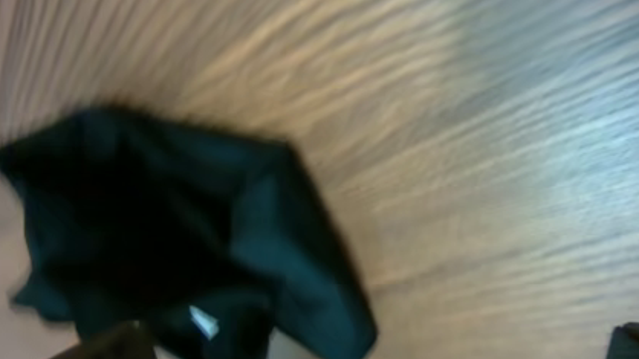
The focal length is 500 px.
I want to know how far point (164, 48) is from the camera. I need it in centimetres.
27.5 cm.
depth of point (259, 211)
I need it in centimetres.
29.0 cm.
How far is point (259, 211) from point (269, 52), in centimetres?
9.4 cm.
